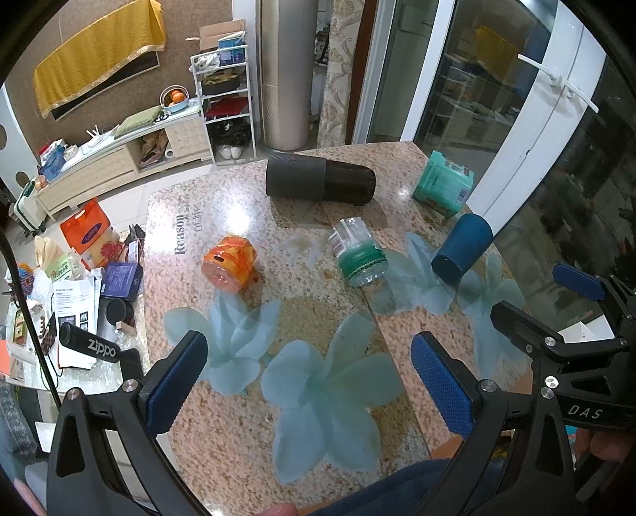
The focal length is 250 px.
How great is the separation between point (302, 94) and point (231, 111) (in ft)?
1.56

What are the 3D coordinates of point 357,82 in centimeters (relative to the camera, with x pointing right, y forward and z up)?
(27.9, 121.4, 115.0)

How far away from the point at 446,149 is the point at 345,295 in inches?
85.09

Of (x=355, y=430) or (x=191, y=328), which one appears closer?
(x=355, y=430)

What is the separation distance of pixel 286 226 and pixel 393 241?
17.8 cm

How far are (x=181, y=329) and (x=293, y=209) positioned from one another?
263 millimetres

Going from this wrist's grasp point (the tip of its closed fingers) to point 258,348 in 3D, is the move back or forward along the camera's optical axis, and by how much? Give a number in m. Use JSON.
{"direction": "forward", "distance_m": 0.166}

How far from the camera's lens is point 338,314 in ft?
1.07

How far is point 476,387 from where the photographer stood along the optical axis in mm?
63

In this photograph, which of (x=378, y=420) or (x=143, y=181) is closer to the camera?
(x=378, y=420)

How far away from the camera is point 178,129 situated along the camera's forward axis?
4.133 feet

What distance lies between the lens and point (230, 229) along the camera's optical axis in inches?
15.10

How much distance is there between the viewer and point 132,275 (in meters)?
0.60

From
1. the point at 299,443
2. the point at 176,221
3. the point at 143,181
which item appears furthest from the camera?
the point at 143,181

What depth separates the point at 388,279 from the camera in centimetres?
35.5

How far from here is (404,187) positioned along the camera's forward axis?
0.46 metres

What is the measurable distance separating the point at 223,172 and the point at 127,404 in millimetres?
479

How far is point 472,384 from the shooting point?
65 mm

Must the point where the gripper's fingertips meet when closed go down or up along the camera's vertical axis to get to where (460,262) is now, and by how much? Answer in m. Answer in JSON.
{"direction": "up", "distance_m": 0.036}

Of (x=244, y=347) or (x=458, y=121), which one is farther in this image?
(x=458, y=121)

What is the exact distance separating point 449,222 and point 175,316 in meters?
0.51

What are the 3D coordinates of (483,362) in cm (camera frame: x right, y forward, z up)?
(26.9, 29.3, -15.7)

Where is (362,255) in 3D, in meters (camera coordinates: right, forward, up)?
(0.061, 0.301, 0.011)

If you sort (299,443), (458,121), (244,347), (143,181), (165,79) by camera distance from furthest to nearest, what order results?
(458,121)
(143,181)
(165,79)
(244,347)
(299,443)

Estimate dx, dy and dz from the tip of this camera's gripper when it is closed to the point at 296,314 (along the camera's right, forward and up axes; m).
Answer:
(-0.022, 0.192, -0.033)

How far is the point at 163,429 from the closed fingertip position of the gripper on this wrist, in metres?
0.09

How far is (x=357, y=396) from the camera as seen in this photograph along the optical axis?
0.895 feet
